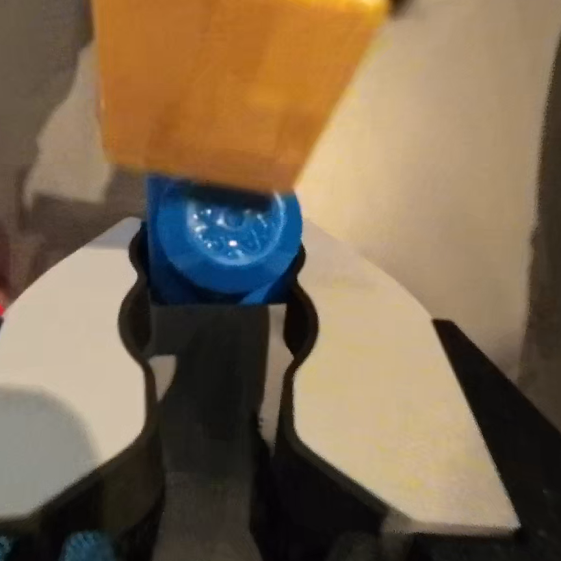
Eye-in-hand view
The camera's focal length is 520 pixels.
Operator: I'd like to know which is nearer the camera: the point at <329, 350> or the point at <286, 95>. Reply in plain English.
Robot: Of the two, the point at <329, 350> and the point at <286, 95>, the one nearest the camera is the point at <286, 95>.
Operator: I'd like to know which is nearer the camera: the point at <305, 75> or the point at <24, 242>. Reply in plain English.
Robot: Of the two, the point at <305, 75> and the point at <24, 242>, the one nearest the camera is the point at <305, 75>.
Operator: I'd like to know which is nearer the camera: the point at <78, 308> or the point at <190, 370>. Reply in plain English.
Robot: Of the two, the point at <78, 308> and the point at <190, 370>, the one nearest the camera is the point at <78, 308>.
